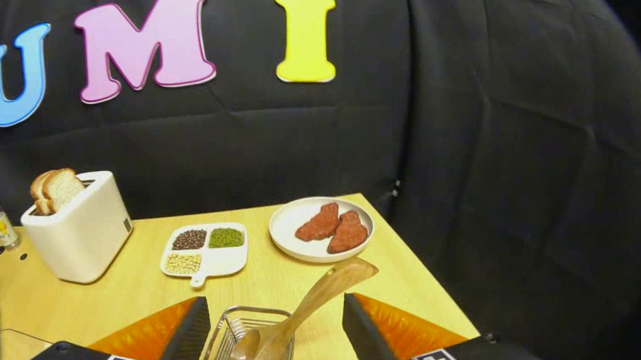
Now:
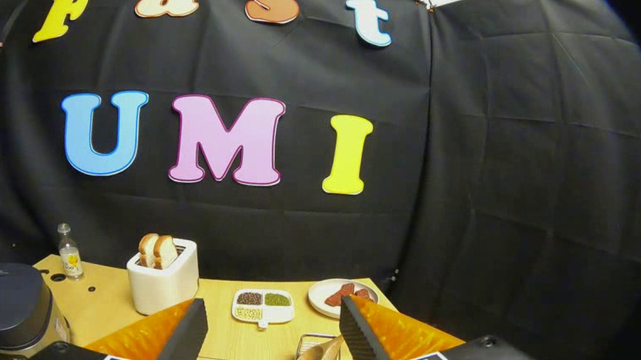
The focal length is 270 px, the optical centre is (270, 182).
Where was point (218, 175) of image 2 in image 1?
[137, 83]
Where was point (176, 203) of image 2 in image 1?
[97, 130]
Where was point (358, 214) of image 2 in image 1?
[333, 107]
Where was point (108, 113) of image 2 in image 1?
[13, 57]
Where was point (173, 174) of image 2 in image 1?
[85, 96]
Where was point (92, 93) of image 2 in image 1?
out of view
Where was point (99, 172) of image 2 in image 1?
[15, 120]
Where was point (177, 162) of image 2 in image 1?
[88, 81]
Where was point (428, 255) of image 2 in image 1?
[436, 162]
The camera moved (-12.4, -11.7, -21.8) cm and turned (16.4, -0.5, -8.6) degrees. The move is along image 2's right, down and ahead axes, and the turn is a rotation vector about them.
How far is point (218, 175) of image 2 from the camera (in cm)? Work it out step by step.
In image 1: (137, 83)
Lens distortion: too large to triangulate
Depth by eye ≈ 83.9 cm
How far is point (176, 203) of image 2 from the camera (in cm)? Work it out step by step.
In image 1: (97, 130)
Lens distortion: too large to triangulate
Depth by eye ≈ 82.2 cm
